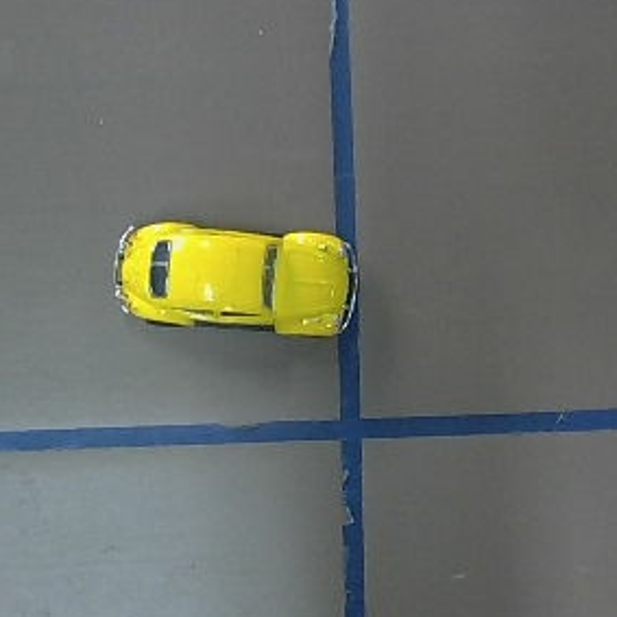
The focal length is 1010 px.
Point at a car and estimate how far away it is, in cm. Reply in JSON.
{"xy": [184, 273], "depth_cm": 45.2}
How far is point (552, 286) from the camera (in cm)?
48.4
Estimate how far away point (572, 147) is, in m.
0.479
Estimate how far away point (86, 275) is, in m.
0.487
